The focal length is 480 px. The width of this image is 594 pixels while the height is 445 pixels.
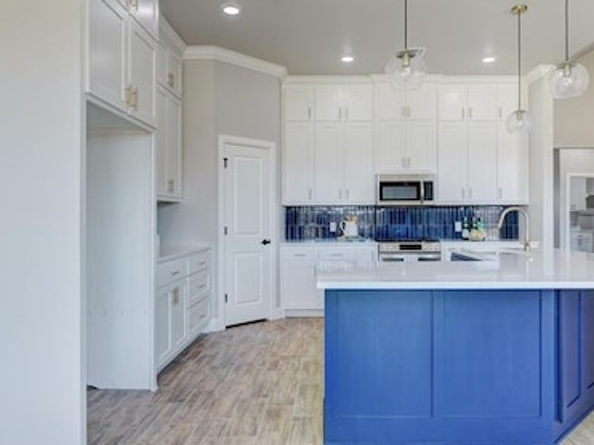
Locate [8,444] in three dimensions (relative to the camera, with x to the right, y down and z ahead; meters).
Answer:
(-1.39, 1.08, 2.41)

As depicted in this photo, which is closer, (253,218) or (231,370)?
(231,370)

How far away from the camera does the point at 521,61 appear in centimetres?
528

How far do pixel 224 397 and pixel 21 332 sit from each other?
4.53 ft

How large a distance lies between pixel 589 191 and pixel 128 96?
959 cm

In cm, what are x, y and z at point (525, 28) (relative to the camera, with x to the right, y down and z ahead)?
(218, -185, 436)

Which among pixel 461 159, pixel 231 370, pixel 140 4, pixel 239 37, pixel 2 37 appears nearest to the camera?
pixel 2 37

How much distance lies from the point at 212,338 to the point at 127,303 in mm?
1587

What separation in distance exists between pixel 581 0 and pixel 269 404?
4036 millimetres

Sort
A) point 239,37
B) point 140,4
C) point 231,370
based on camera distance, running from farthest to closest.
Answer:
point 239,37, point 231,370, point 140,4

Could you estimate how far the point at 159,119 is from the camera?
4.21 metres

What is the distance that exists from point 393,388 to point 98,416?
5.95 feet

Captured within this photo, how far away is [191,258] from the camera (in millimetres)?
4353

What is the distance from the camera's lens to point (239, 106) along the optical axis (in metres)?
5.33

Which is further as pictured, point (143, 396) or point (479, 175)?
point (479, 175)

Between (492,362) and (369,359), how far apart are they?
65 centimetres

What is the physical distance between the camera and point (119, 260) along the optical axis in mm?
3347

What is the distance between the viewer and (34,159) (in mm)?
2372

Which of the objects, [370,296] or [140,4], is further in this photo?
[140,4]

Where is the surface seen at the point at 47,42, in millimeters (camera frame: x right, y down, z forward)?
(-1193, -868, 2371)

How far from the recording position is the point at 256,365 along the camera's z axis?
12.9 ft

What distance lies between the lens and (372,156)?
5928 millimetres

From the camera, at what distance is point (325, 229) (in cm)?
625
